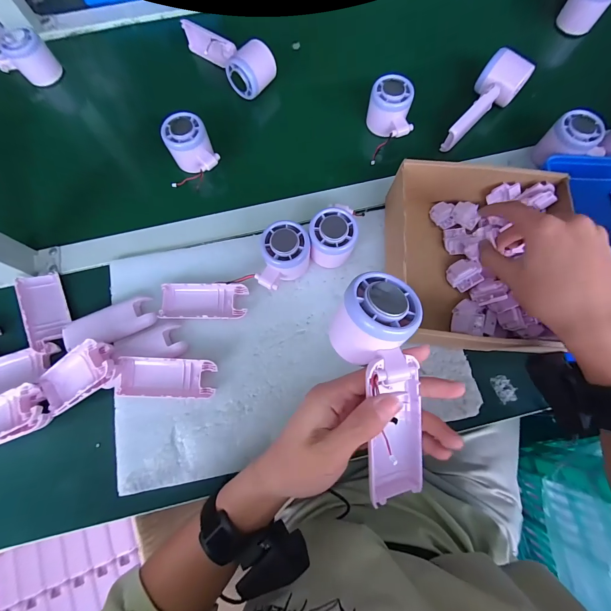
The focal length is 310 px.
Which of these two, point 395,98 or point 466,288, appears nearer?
point 466,288

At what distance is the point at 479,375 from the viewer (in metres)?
0.365

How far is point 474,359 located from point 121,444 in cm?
41.5

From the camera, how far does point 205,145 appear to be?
416mm

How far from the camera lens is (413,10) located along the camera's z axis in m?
0.691

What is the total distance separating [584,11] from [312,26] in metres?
0.541

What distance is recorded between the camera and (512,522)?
0.449m

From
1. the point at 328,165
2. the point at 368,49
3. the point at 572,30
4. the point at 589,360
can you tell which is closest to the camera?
the point at 589,360

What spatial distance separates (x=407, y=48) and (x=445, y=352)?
772 mm

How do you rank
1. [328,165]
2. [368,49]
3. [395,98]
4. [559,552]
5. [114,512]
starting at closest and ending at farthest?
[114,512], [395,98], [559,552], [368,49], [328,165]

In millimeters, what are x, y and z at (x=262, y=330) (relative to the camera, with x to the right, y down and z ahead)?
(-51, 29, 369)

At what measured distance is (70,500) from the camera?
0.350 m

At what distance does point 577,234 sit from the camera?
0.803 feet

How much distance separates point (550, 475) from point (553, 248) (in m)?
0.431

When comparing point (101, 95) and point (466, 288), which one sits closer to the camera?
point (466, 288)

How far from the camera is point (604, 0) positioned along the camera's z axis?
0.473 meters

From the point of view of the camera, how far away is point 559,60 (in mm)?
553

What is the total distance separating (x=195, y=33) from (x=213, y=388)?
545mm

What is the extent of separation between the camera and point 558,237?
248 millimetres

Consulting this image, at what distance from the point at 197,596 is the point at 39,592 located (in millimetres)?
589

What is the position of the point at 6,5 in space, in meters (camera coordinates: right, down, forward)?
(-0.458, -0.460, 0.474)

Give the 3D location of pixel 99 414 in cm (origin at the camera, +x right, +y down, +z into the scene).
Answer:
(-23.3, 12.3, 35.0)

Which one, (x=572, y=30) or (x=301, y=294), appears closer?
(x=301, y=294)
